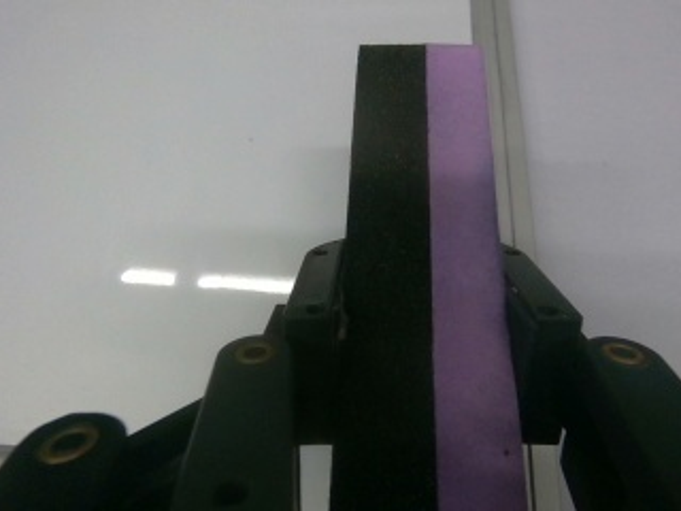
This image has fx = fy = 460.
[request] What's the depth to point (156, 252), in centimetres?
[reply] 17.6
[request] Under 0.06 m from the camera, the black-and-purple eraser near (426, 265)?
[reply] no
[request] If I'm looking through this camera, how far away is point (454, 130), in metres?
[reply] 0.102
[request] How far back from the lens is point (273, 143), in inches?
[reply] 7.6
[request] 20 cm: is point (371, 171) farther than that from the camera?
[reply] no
